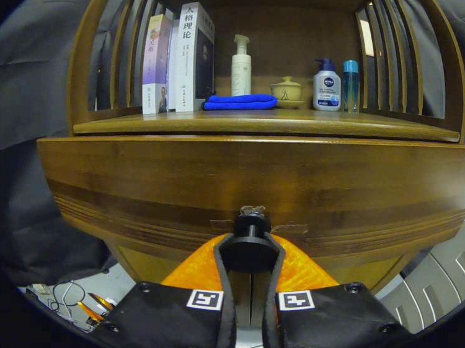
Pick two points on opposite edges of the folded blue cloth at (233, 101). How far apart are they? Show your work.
True size ≈ 13.4 cm
Edges: (204, 102), (277, 101)
Size in the image = √((277 − 204)² + (102 − 101)²) = 73 px
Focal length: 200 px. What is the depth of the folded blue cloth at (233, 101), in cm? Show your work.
Depth = focal length × true size / size in the image = 200 × 13.4 / 73 = 36.7 cm
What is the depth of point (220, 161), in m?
0.132
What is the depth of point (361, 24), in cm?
37.7
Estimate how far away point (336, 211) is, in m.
0.139
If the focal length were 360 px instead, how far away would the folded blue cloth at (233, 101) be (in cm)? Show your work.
Depth = focal length × true size / size in the image = 360 × 13.4 / 73 = 66.1 cm
